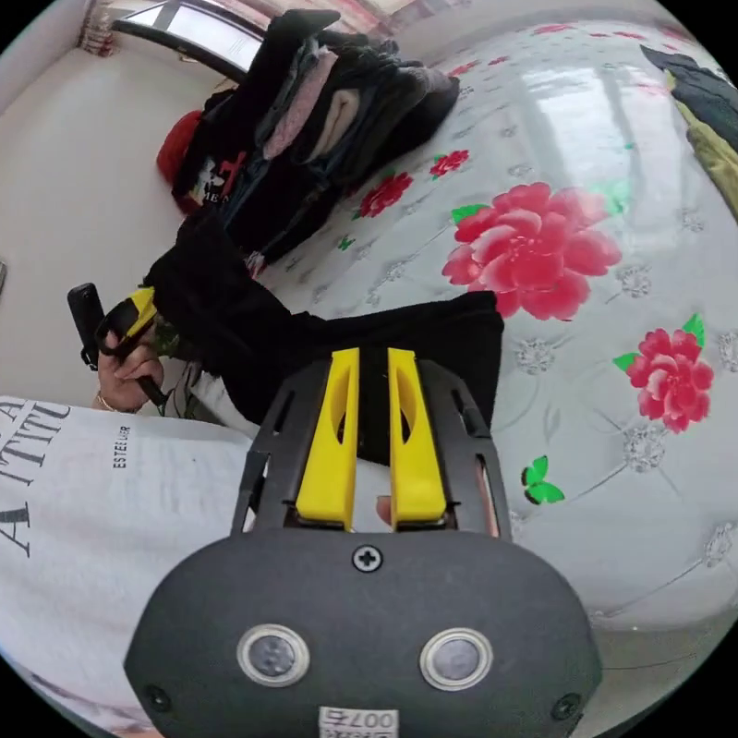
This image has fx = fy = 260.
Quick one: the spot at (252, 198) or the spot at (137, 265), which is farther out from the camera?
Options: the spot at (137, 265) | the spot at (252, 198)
the spot at (137, 265)
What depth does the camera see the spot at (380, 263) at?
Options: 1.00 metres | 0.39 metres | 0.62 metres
0.39 metres
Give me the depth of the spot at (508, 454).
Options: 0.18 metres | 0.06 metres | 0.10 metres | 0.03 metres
0.18 metres
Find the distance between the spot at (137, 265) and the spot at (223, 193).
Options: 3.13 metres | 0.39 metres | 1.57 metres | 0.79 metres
0.79 metres
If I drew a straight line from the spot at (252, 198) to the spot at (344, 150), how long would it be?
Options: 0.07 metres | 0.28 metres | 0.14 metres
0.28 metres
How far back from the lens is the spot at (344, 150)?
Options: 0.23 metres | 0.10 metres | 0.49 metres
0.49 metres
